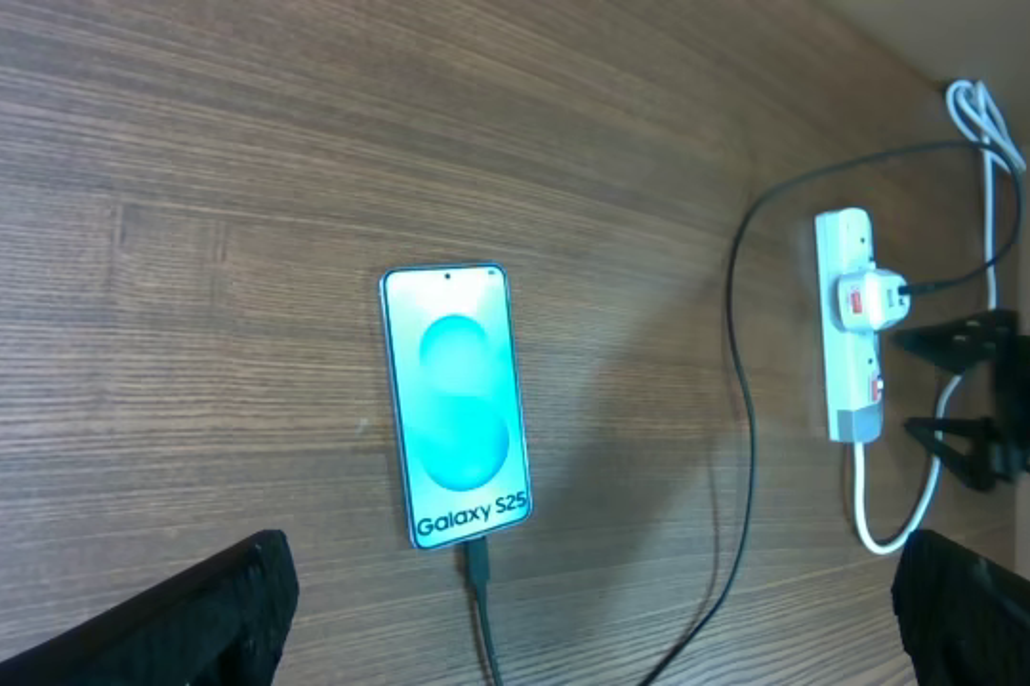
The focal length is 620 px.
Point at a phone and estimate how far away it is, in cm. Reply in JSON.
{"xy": [449, 322], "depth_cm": 32.9}
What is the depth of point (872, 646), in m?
0.59
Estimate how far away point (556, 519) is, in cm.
37.7
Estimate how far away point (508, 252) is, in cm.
36.2
